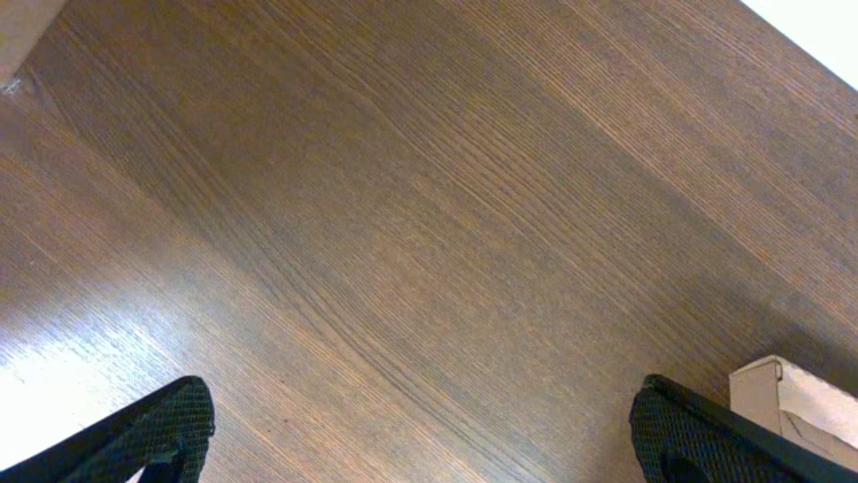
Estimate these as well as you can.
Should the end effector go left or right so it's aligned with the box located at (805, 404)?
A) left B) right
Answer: B)
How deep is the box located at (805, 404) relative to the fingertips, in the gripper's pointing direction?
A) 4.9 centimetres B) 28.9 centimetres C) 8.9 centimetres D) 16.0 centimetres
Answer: D)
